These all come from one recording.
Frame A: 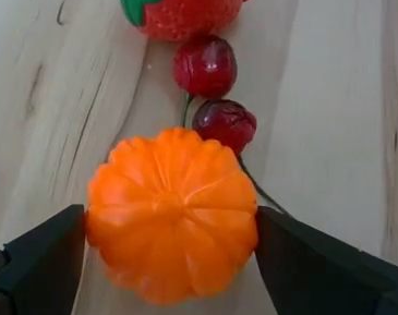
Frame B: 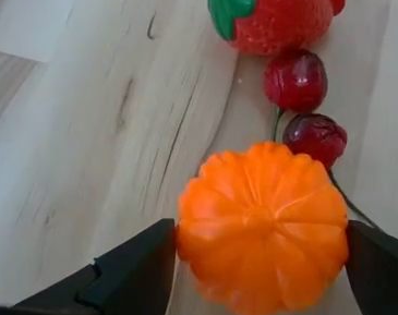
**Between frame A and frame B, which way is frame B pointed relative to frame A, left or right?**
left

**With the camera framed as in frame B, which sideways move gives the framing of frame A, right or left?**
right

